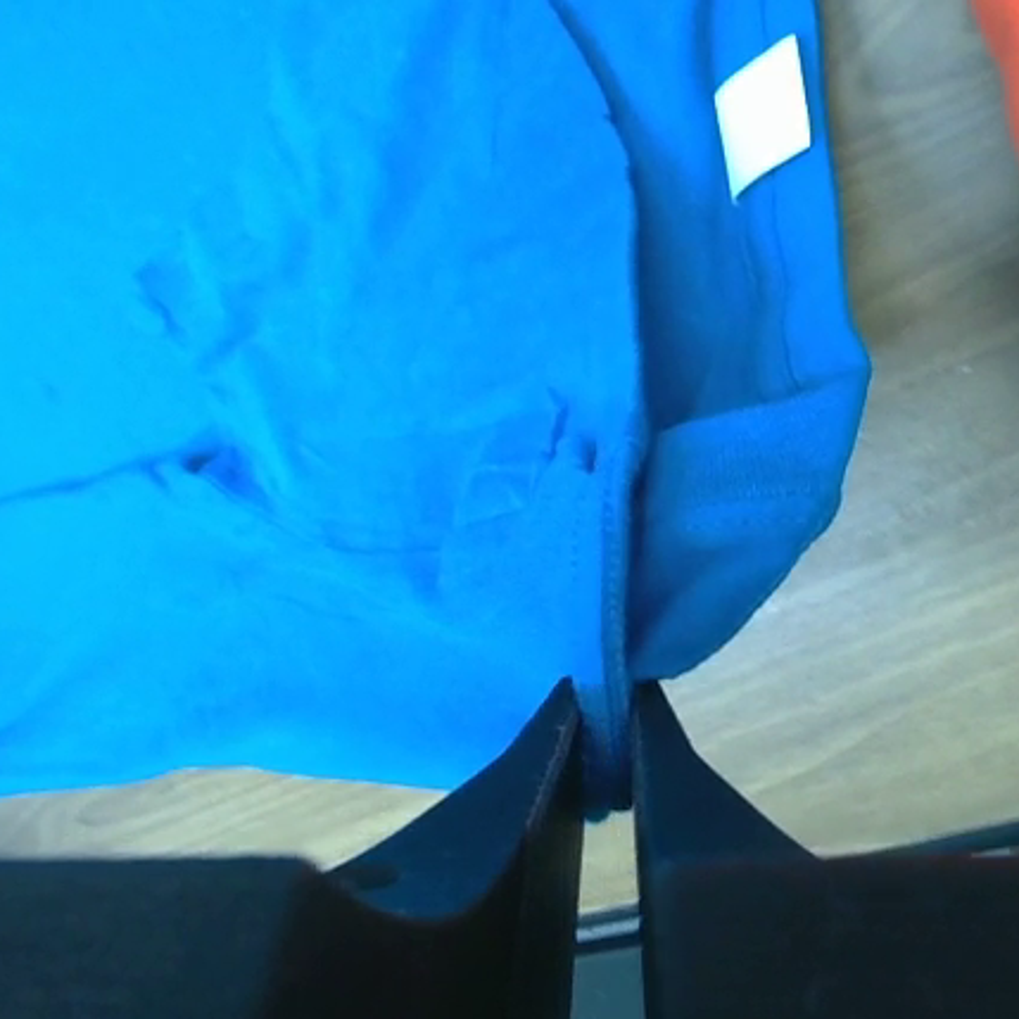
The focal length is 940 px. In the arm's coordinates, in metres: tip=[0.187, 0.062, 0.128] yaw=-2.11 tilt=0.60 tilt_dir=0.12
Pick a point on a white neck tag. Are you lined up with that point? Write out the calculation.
White neck tag: at (766, 115)
Spot straight below the gripper: (644, 656)
Offset right in the picture ≈ -0.005 m (measured in the arm's xy plane; from this camera angle, the point appears right of the landing spot)
Offset up in the picture ≈ 0.089 m
Picture right, in the arm's axes = (cos(yaw), sin(yaw)) = (cos(-2.11), sin(-2.11)) = (-0.513, -0.858)
Picture up, in the arm's axes = (-sin(yaw), cos(yaw)) = (0.858, -0.513)
Move = offset right · picture right + offset up · picture up = -0.005 · (-0.513, -0.858) + 0.089 · (0.858, -0.513) = (0.079, -0.041) m
New position = tip + move = (0.187, 0.062) + (0.079, -0.041) = (0.266, 0.021) m
Distance to move = √(0.079² + (-0.041)²) = 0.089 m
Lined up (within 0.02 m)? 0.089 ≥ 0.02, so no
